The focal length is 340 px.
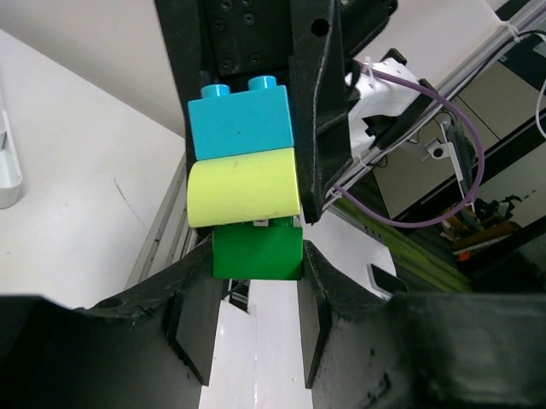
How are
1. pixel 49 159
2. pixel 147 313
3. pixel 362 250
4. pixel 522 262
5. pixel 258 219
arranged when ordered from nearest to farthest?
1. pixel 147 313
2. pixel 258 219
3. pixel 49 159
4. pixel 362 250
5. pixel 522 262

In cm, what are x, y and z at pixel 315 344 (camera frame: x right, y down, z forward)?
(1.1, 3.5, 8.5)

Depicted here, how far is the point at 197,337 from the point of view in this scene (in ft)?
0.325

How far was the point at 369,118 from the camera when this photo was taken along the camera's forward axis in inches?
19.50

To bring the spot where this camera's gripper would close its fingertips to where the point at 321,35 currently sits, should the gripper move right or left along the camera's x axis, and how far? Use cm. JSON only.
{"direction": "right", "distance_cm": 2.6}

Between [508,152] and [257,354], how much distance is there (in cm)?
337.9

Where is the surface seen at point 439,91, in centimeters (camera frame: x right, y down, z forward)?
(33.3, -23.2, 66.4)

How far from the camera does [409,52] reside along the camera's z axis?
2.057 feet

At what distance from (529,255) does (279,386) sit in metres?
4.276

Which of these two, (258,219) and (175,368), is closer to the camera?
(175,368)

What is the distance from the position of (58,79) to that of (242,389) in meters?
0.618

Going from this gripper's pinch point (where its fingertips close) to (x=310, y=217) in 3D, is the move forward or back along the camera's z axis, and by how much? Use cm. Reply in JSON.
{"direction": "back", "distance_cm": 3.9}

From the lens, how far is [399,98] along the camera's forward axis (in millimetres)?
434

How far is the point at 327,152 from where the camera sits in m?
0.168

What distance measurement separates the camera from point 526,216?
377.9 centimetres

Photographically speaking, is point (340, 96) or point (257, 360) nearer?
point (340, 96)

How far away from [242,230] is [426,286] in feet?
11.154

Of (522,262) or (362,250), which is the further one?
(522,262)

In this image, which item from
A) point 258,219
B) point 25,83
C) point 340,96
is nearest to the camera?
point 258,219

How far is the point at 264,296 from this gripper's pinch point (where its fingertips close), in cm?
46.7

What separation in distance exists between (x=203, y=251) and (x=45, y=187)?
452 millimetres

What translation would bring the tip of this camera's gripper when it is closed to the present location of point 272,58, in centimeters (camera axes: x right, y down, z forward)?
(0.6, -8.9, 1.2)

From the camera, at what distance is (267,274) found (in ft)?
0.412

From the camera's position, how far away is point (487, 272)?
3847 millimetres

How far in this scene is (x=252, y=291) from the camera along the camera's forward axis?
0.584 meters

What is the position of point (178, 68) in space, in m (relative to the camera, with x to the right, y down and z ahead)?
(-0.039, -0.058, 0.139)

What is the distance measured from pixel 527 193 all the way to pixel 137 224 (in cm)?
457.4
